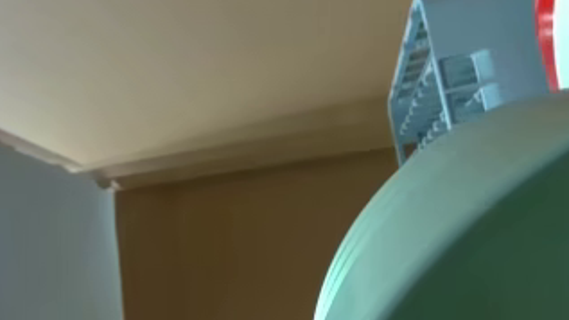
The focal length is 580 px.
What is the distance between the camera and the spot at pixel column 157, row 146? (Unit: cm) Around 108.1 cm.
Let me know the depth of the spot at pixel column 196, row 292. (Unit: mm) 1145 mm, roughly.
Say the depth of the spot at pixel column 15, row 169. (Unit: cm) It's 290.6 cm away.
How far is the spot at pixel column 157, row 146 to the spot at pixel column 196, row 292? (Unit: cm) Estimated: 29.8 cm.
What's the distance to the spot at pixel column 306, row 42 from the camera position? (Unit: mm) Looks like 804 mm.
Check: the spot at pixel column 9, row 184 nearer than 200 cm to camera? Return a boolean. False
